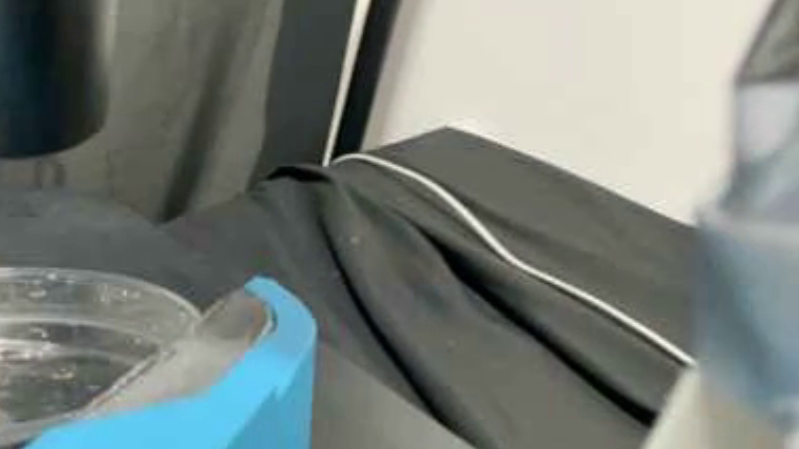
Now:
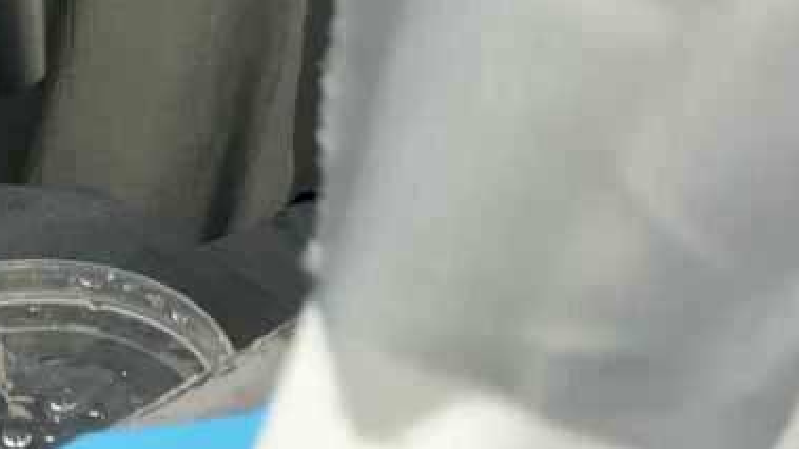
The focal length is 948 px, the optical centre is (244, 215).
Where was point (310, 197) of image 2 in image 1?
[292, 174]
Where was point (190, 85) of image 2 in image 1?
[163, 42]
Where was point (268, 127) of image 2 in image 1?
[239, 89]
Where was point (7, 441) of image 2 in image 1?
out of view
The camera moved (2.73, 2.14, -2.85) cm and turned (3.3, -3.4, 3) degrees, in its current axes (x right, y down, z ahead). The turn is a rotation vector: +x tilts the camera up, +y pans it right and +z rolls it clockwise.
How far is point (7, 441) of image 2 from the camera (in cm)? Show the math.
Same point in image 1: out of view, so can't triangulate
Depth by eye ≈ 21.1 cm
